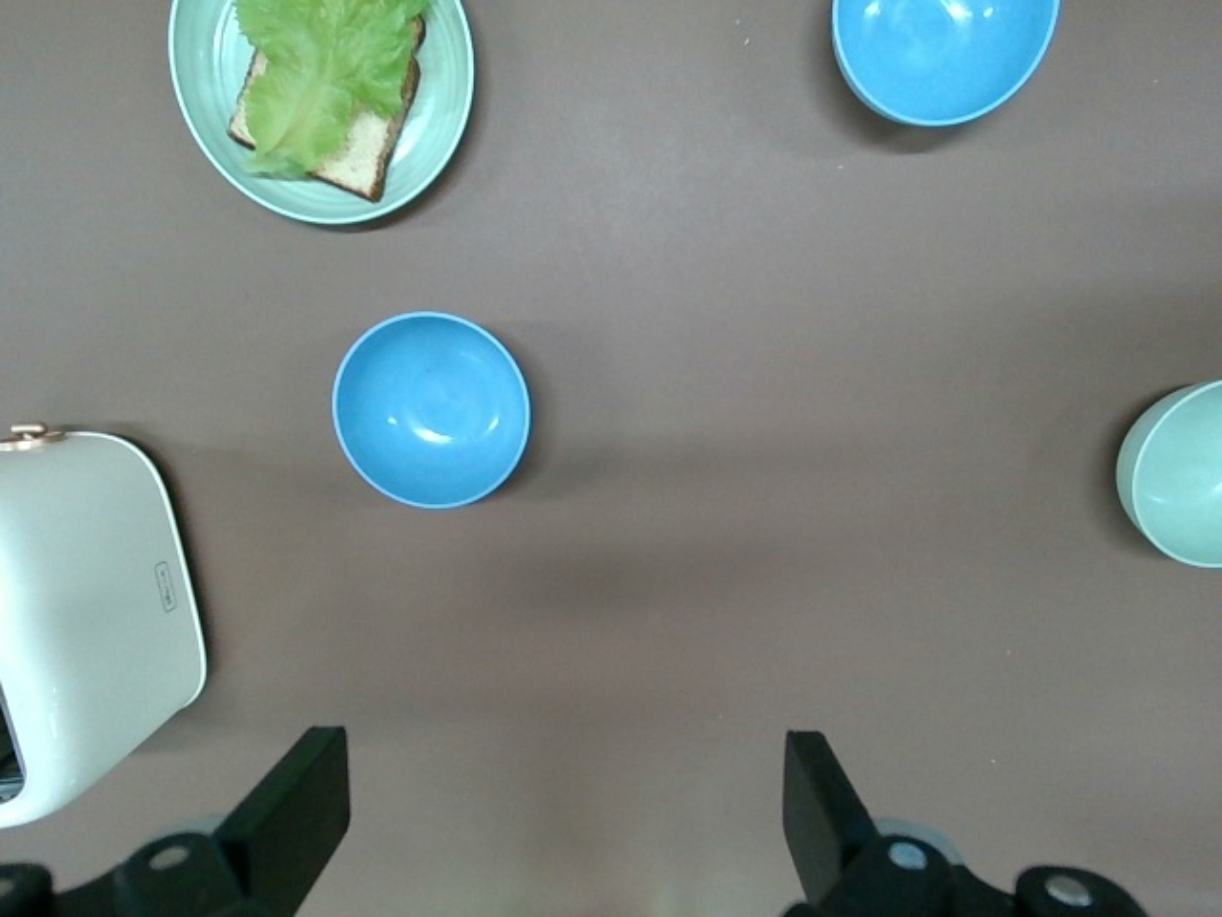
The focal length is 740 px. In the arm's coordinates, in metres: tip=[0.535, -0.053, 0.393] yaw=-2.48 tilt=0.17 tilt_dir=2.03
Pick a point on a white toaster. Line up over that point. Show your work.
White toaster: pixel (86, 614)
Spot straight below the gripper: (620, 415)
Offset right in the picture: about -0.340 m
Offset up in the picture: about -0.099 m
Picture right, in the arm's axes = (cos(yaw), sin(yaw)) = (cos(-2.48), sin(-2.48)) = (-0.789, -0.614)
Picture up, in the arm's axes = (-sin(yaw), cos(yaw)) = (0.614, -0.789)
Move = offset right * picture right + offset up * picture up = -0.340 * (-0.789, -0.614) + (-0.099) * (0.614, -0.789) = (0.207, 0.287) m
New position = tip + move = (0.535, -0.053) + (0.207, 0.287) = (0.742, 0.234) m
Length of the move = sqrt(0.207^2 + 0.287^2) = 0.354 m
Lined up to begin with (within 0.02 m)? 0.354 >= 0.02, so no
